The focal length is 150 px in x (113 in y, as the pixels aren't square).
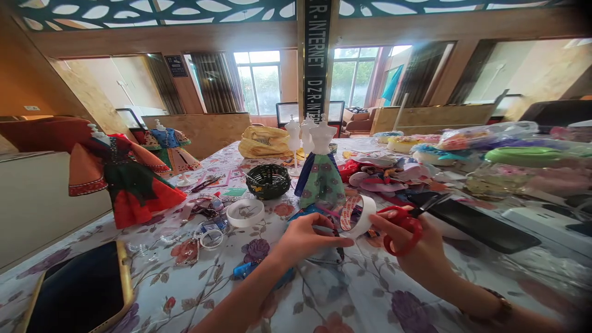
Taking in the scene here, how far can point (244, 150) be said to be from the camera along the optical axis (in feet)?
2.440

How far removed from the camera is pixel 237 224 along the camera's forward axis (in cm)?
31.6

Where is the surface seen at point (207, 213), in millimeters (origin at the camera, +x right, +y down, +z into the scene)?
(-194, 141, 349)

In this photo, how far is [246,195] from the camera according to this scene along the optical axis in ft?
1.346

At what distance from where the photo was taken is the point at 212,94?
2.375 meters

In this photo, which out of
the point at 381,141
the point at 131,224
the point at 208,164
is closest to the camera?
the point at 131,224

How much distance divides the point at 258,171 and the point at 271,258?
11.95 inches

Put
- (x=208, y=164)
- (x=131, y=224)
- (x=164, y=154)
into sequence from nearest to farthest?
(x=131, y=224) → (x=164, y=154) → (x=208, y=164)

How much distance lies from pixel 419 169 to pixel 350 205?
12.91 inches

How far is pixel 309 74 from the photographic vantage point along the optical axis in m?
6.839

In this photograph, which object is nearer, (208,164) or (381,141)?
(208,164)

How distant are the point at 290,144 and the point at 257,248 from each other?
0.368m

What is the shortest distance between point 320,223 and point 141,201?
1.255 feet

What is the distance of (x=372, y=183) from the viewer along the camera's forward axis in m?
0.405

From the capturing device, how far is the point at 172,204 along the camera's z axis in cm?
38.5

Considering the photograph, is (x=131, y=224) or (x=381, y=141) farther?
(x=381, y=141)

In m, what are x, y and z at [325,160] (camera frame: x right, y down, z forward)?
(0.078, -0.025, 0.321)

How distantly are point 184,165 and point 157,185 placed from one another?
0.154 meters

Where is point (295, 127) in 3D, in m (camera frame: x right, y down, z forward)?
(0.017, -0.164, 0.443)

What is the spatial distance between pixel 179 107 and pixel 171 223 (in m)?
2.982

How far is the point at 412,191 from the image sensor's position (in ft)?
1.306

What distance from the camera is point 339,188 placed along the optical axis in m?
0.336
